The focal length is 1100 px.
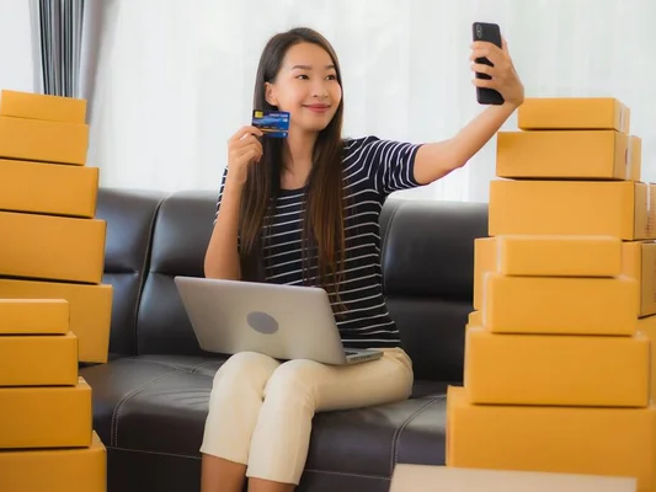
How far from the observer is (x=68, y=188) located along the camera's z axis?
8.43 feet

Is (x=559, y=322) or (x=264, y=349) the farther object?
(x=264, y=349)

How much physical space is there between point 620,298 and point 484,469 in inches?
13.5

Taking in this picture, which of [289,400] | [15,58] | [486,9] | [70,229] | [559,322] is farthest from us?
[15,58]

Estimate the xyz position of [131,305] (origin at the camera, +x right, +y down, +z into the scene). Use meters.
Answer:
(-0.54, 0.16, 3.01)

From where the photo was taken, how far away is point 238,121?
357cm

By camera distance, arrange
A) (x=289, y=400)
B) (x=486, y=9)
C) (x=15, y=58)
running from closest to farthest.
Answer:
(x=289, y=400) → (x=486, y=9) → (x=15, y=58)

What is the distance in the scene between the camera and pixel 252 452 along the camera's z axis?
2.09m

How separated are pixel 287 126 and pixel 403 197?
970 mm

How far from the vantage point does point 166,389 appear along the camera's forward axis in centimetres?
242

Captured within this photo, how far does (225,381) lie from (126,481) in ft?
1.13

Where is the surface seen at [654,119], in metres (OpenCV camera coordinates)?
(0.91, -0.35, 3.08)

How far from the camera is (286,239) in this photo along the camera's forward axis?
2539 mm

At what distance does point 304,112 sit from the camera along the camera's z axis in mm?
2537

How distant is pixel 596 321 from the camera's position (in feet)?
5.69

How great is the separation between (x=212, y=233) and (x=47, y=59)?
51.0 inches

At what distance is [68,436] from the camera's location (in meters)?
2.05

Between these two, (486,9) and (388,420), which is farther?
(486,9)

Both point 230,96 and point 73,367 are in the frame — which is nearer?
point 73,367

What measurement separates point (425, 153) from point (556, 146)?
351 mm

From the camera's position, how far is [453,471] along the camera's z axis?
153cm

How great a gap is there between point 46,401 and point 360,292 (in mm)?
772

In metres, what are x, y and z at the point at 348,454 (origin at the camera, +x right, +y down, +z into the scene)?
(0.04, 0.40, 2.14)
